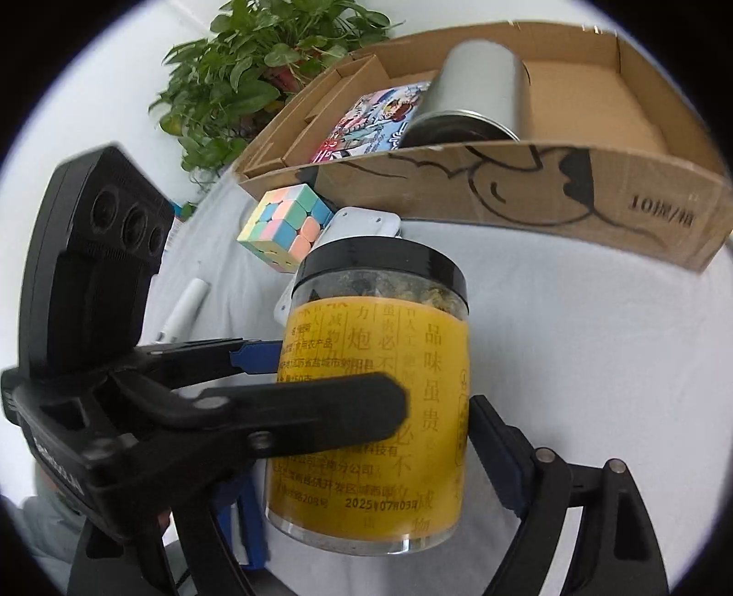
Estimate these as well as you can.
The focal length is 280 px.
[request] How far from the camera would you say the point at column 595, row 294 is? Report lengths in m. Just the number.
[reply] 0.148
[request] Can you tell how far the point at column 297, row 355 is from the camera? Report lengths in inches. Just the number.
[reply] 3.8
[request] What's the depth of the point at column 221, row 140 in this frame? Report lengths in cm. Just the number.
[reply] 48.1
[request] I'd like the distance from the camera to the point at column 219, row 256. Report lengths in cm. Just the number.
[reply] 37.2
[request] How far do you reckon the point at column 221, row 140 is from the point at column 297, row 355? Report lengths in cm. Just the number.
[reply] 64.4
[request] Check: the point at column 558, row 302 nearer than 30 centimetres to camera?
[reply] Yes.
